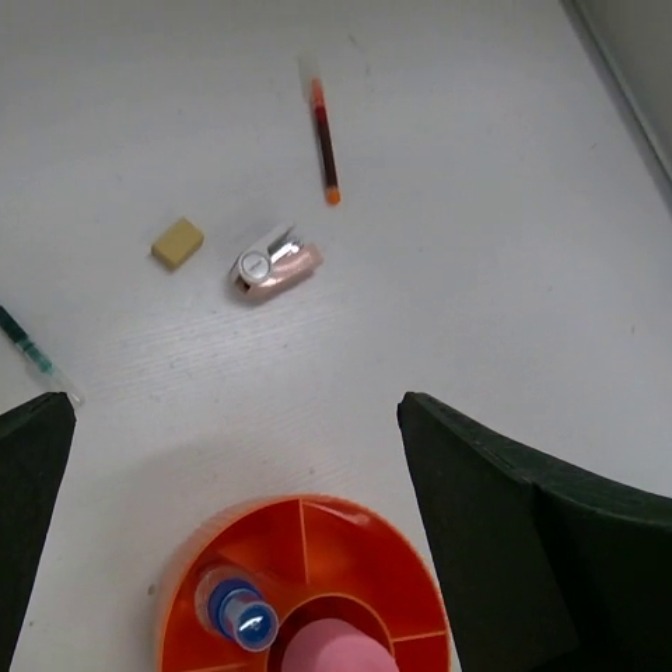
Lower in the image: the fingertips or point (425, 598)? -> point (425, 598)
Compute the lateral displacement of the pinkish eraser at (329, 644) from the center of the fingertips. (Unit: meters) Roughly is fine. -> 0.03 m to the right
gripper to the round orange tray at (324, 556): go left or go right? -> right
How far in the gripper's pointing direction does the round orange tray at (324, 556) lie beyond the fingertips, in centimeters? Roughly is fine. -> about 3 cm
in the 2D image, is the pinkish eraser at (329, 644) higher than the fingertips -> no
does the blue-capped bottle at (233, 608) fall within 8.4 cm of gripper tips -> no
